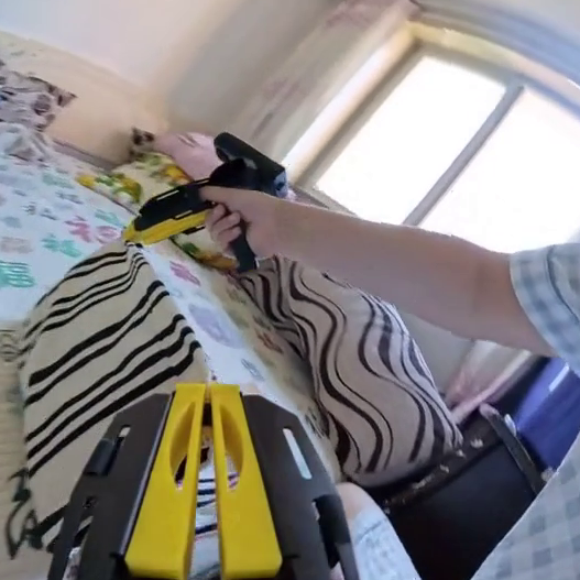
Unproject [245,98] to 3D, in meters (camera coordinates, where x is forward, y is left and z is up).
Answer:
(2.517, 0.278, 1.689)

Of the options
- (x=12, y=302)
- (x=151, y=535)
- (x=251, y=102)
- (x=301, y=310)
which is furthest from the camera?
(x=251, y=102)

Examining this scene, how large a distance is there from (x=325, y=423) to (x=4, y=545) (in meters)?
0.948

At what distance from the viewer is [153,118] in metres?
2.162

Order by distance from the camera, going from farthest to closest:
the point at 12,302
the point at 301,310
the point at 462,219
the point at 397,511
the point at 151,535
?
the point at 462,219 → the point at 301,310 → the point at 397,511 → the point at 12,302 → the point at 151,535

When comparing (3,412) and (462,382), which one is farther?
(462,382)

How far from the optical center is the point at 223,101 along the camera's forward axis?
248.2cm

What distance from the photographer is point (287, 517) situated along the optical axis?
0.199 feet

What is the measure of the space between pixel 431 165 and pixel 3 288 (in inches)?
87.88

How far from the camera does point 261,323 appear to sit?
140.1cm

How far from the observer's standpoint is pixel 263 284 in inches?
62.22

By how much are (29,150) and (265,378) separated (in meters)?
1.694

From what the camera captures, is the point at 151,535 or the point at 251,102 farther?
the point at 251,102

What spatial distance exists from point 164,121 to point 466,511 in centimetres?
285.0

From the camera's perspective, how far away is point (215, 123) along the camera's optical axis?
8.302 ft

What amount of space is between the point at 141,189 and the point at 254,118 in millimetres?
1204

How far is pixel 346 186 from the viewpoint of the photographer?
2.236m

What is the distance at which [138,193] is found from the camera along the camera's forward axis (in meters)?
1.574

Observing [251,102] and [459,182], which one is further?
[251,102]

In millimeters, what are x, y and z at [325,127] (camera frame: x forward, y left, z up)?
(2203, -302, 1191)

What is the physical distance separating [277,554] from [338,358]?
3.247ft

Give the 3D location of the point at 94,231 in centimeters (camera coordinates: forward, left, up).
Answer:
(96.8, 67.2, 24.6)

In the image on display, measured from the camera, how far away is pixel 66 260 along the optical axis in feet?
2.292
